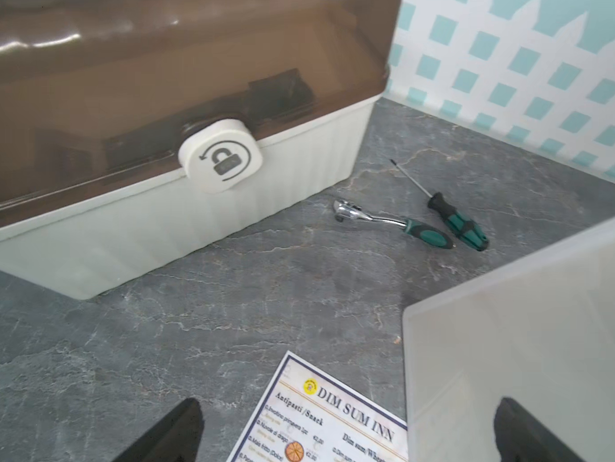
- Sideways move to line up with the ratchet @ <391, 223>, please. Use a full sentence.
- The side offset from the fingertips to the ratchet @ <391, 223> works out to 5.5 cm to the right.
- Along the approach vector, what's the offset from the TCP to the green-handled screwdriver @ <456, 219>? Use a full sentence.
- The approach-axis offset between the TCP and the green-handled screwdriver @ <456, 219> is 27.8 cm.
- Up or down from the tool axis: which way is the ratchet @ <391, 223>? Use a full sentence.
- In gripper coordinates, pointing straight at the ratchet @ <391, 223> requires the gripper to move down.
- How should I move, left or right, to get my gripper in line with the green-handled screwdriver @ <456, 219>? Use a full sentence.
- The lateral correction needed for the green-handled screwdriver @ <456, 219> is to the right.
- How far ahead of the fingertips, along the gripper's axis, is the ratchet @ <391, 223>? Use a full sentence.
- Counting only the direction the gripper points, the ratchet @ <391, 223> is ahead of the jaw tips by 26.4 cm.
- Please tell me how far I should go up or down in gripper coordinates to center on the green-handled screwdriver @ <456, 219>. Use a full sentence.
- The gripper's vertical error to the green-handled screwdriver @ <456, 219>, expressed in its own frame, is 5.0 cm down.
